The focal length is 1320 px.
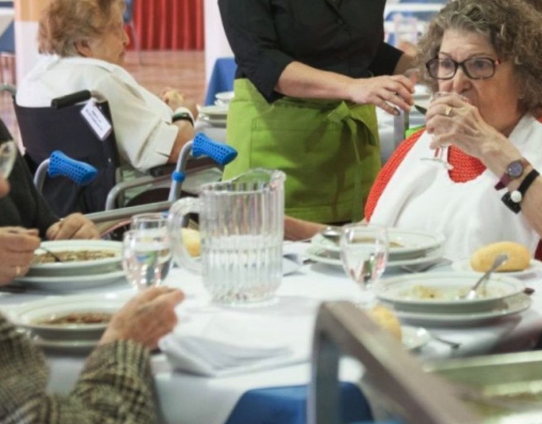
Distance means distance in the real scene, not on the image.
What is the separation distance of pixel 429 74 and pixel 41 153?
1.65m

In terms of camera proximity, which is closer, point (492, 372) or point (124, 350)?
point (492, 372)

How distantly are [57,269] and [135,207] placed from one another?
515 millimetres

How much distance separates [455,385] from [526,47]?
5.31 ft

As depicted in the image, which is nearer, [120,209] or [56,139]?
[120,209]

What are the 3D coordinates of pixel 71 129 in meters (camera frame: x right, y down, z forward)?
(-0.61, -0.25, 4.04)

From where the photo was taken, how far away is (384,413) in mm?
1362

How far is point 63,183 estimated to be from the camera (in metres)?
4.02

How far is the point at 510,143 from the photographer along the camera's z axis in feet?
8.31

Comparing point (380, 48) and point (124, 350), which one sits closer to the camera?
point (124, 350)

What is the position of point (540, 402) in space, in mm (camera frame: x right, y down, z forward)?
(251, 177, 1236)

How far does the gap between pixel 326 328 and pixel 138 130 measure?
3047 mm

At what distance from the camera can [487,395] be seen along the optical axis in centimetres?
124

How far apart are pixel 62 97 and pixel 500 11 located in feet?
5.47

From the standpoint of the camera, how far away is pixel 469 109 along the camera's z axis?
8.27 ft

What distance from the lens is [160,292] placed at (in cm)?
186

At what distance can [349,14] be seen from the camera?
11.9 feet

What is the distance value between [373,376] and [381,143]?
3551 millimetres

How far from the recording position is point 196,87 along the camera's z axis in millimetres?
12815

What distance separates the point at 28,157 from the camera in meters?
4.22

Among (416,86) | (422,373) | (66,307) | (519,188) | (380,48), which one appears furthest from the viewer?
(416,86)

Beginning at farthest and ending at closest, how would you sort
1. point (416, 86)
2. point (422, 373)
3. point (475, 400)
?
point (416, 86), point (475, 400), point (422, 373)

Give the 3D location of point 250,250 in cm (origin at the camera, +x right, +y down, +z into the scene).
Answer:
(-3, 6, 211)
